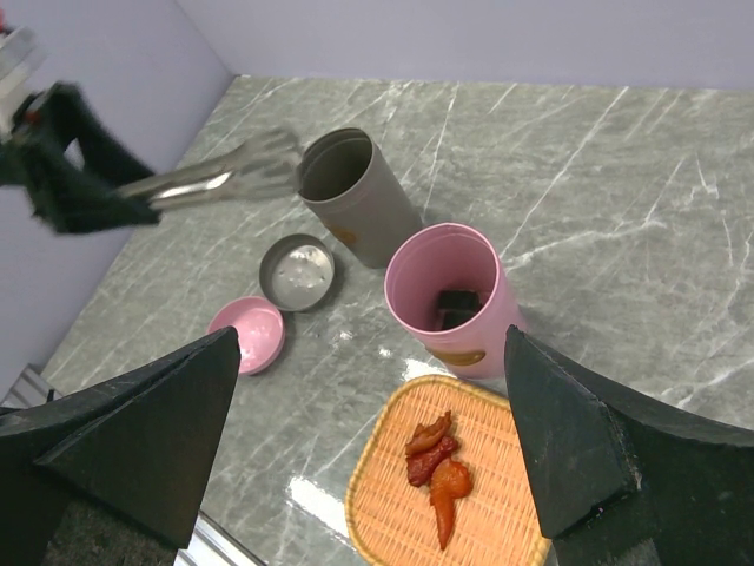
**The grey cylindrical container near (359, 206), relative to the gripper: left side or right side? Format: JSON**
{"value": "left"}

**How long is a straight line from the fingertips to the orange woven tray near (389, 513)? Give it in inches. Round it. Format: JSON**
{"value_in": 15}

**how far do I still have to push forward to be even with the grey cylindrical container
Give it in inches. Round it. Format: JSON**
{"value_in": 12}

